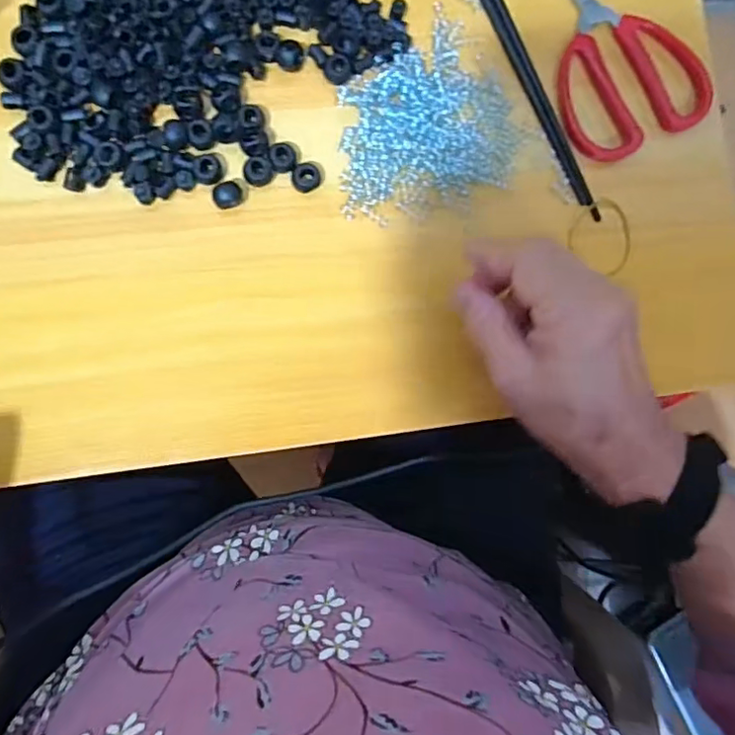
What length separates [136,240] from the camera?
0.323m

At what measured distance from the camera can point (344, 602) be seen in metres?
0.300

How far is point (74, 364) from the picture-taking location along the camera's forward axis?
316mm

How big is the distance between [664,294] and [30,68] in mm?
444

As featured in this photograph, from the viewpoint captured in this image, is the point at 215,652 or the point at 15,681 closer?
the point at 215,652

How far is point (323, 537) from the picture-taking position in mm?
362

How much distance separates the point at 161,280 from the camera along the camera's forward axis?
32.1 cm

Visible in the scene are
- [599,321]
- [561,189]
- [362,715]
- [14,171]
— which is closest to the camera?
[362,715]

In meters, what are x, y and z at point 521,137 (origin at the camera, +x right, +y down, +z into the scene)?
(0.100, -0.150, 0.362)

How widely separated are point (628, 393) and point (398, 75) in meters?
0.226

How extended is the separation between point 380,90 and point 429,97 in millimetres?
30

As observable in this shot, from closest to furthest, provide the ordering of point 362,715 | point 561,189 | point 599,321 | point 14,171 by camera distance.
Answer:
point 362,715 → point 599,321 → point 14,171 → point 561,189

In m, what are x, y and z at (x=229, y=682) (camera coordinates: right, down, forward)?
(-0.061, 0.138, 0.260)

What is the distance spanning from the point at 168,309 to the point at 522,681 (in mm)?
259

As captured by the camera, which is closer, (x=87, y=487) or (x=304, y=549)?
(x=304, y=549)

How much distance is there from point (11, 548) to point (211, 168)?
0.300 metres

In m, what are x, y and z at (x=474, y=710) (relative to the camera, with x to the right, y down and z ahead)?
(0.041, 0.132, 0.230)

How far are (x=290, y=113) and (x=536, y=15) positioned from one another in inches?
7.03

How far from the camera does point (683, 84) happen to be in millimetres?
372

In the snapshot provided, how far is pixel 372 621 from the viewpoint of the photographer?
0.287 meters

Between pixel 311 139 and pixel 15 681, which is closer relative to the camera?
pixel 311 139

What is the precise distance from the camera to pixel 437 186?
1.142 ft

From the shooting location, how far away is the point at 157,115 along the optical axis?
328 millimetres
